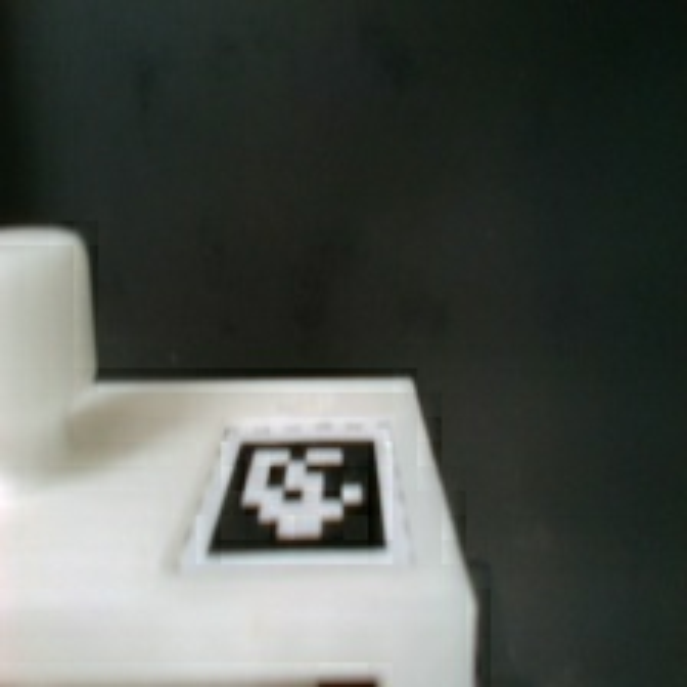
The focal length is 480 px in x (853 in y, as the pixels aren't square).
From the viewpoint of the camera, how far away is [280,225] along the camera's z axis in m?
0.134

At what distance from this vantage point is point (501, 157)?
0.129 metres

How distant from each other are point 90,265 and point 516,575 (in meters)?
0.135

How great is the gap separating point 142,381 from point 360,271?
65mm

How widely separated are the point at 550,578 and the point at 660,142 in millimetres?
75

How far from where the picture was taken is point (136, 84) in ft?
0.429

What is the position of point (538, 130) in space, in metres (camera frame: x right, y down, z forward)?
(0.050, -0.031, 0.128)

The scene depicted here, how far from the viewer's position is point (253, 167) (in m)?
0.133

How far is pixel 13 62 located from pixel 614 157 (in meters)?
0.162

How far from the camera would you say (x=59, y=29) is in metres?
0.129

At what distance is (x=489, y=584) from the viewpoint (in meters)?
0.147

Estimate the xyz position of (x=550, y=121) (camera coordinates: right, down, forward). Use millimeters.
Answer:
(53, -32, 127)

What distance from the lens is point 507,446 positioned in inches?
5.54

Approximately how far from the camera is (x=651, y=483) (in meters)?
0.140

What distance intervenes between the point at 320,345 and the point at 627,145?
87 millimetres

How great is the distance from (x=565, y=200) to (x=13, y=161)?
152 millimetres

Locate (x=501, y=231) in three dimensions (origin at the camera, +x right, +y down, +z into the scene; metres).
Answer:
(0.042, -0.016, 0.132)

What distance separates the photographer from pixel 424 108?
128 millimetres
